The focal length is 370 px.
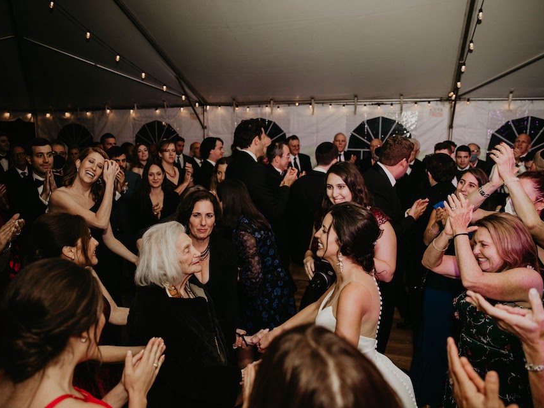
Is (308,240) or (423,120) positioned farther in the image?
(423,120)

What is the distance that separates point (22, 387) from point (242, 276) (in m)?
1.62

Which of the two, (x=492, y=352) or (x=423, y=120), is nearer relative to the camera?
(x=492, y=352)

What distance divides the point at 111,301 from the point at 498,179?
240cm

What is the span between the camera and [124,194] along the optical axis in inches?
151

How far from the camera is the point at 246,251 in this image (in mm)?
2504

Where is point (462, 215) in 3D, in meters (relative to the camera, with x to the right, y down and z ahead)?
(0.95, 0.06, 1.88)

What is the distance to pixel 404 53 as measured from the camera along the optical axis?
534cm

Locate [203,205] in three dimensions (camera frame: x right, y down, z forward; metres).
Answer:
(-0.44, 0.01, 2.39)

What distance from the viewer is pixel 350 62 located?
18.7 feet

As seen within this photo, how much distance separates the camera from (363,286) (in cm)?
157

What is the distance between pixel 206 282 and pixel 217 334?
1.80 ft

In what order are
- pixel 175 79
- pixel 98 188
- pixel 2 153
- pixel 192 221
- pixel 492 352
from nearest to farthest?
pixel 492 352 → pixel 192 221 → pixel 98 188 → pixel 2 153 → pixel 175 79

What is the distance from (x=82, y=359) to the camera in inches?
44.6

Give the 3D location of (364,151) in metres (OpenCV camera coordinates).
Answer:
(1.82, -1.04, 7.35)

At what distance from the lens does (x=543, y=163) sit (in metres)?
3.24

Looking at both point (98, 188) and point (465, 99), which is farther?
point (465, 99)

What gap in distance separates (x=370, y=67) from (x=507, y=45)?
178cm

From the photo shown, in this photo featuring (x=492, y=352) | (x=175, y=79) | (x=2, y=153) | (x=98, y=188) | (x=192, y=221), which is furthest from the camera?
(x=175, y=79)

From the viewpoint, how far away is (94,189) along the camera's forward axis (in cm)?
280

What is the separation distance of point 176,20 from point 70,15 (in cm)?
174

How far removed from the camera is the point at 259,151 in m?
3.55

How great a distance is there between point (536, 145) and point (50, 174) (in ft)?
24.3
